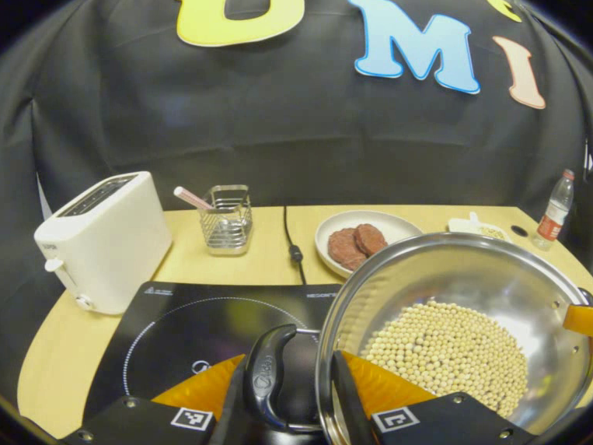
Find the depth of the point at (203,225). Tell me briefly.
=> I'd estimate 0.441 m.
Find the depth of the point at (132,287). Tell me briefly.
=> I'd estimate 0.324 m.
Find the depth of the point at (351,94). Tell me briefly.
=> I'd estimate 0.519 m.
